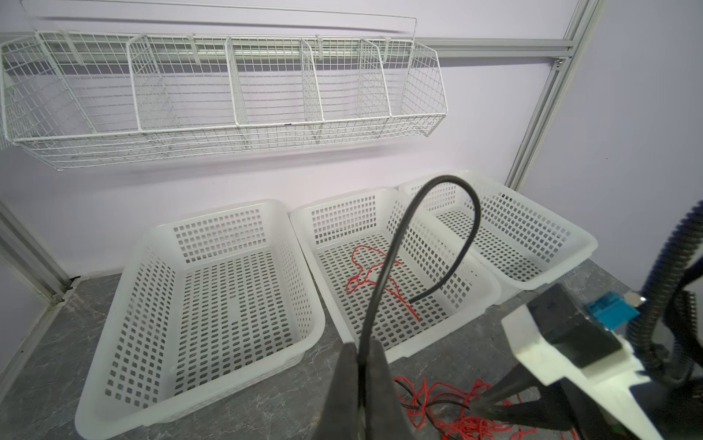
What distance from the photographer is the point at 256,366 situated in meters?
0.286

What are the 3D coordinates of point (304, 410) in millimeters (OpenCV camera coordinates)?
(-73, 253, 345)

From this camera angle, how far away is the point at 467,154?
70.6 cm

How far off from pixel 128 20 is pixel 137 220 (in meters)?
0.335

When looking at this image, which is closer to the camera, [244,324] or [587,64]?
[244,324]

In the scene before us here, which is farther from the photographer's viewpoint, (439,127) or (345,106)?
(439,127)

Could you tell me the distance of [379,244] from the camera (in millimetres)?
599

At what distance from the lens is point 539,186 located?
2.462ft

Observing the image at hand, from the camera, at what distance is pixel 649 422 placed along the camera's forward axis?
148 millimetres

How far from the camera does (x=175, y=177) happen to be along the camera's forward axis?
0.492 m

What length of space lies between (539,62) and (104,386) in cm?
97.7

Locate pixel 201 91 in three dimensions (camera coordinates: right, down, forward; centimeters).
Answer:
(-26.8, -20.3, 42.7)

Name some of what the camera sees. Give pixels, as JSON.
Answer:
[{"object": "black cable", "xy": [452, 178]}]

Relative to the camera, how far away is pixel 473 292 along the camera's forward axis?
424mm

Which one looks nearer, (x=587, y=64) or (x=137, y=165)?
(x=137, y=165)

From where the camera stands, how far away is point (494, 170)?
2.550 ft

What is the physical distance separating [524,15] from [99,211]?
0.958 m

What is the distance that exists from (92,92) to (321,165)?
389mm
